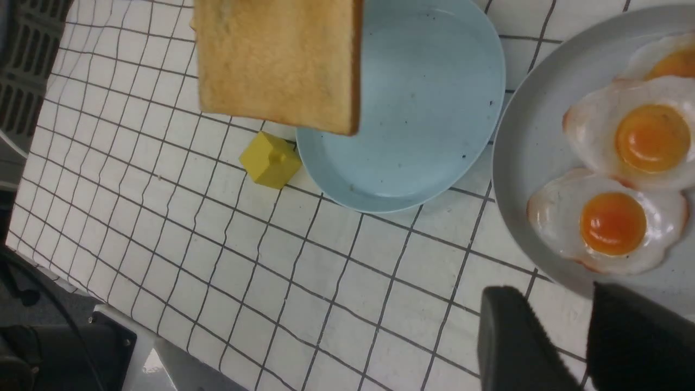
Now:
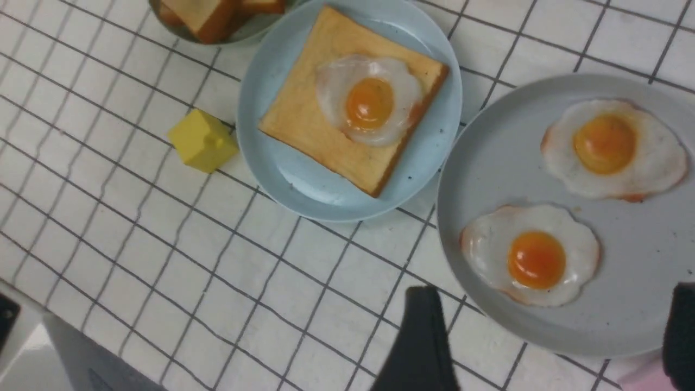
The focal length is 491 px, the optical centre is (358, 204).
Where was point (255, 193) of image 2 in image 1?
[320, 200]
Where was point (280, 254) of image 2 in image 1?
[348, 253]
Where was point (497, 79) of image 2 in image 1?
[541, 38]
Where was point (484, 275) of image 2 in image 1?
[554, 241]
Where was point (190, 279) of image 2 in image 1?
[272, 289]
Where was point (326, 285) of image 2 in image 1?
[393, 277]
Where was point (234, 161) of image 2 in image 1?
[299, 174]
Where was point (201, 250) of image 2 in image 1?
[279, 261]
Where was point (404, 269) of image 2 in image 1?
[468, 249]
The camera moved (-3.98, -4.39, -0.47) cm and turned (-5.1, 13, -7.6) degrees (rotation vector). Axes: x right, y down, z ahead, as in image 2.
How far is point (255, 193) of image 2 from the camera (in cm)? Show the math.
In image 1: (320, 200)
Lens distortion: small
With the camera's turn undone = (320, 200) rotated by (5.1, -13, 7.6) degrees = (208, 142)
Disparity in y = 142 − 193 = -51 px
Pixels from centre = 142 − 204 = -62 px
Depth = (focal length × move down − pixels from centre × move ahead) ÷ disparity = (491 × (-4.39) − (-62) × (-0.47)) ÷ (-51) = (-2155.49 − 29.14) ÷ (-51) = -2184.63 ÷ (-51) = 42.8 cm
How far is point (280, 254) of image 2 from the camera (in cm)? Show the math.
In image 1: (348, 253)
Lens distortion: small
With the camera's turn undone = (348, 253) rotated by (5.1, -13, 7.6) degrees = (231, 201)
Disparity in y = 201 − 254 = -53 px
Pixels from centre = 201 − 204 = -3 px
Depth = (focal length × move down − pixels from centre × move ahead) ÷ disparity = (491 × (-4.39) − (-3) × (-0.47)) ÷ (-53) = (-2155.49 − 1.41) ÷ (-53) = -2156.9 ÷ (-53) = 40.7 cm
